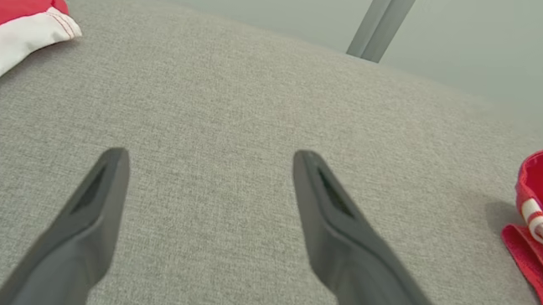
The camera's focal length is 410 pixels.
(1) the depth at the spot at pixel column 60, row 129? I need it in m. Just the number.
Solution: 0.225
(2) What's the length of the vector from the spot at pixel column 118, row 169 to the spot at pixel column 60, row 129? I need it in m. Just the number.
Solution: 0.162
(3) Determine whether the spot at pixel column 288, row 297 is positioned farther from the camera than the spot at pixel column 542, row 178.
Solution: no
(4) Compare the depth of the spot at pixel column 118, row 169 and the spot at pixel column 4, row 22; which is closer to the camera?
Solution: spot at pixel column 118, row 169
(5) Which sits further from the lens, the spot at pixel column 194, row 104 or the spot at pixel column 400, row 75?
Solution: spot at pixel column 400, row 75
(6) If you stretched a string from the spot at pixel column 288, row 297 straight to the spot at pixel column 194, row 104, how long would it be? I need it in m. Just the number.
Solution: 0.149
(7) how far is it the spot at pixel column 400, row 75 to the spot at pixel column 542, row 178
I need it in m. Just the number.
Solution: 0.236
